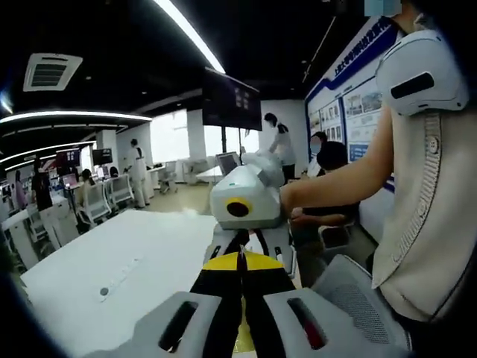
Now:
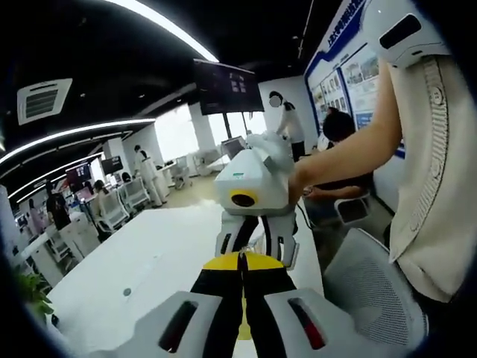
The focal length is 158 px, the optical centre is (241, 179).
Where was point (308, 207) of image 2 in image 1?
[293, 230]
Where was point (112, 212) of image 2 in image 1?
[94, 204]
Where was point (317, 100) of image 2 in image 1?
[314, 126]
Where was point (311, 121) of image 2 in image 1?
[304, 146]
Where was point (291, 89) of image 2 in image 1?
[291, 111]
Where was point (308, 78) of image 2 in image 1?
[308, 103]
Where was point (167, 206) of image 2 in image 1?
[150, 208]
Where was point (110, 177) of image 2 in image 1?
[98, 169]
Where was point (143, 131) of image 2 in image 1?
[138, 128]
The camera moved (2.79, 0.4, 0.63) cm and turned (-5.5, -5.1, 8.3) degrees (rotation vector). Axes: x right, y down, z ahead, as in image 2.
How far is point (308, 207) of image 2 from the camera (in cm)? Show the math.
Match in image 1: (293, 230)
Lens distortion: too large to triangulate
Depth by eye ≈ 93.2 cm
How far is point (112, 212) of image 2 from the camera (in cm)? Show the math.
Match in image 1: (94, 204)
Lens distortion: too large to triangulate
Depth by eye ≈ 190.4 cm
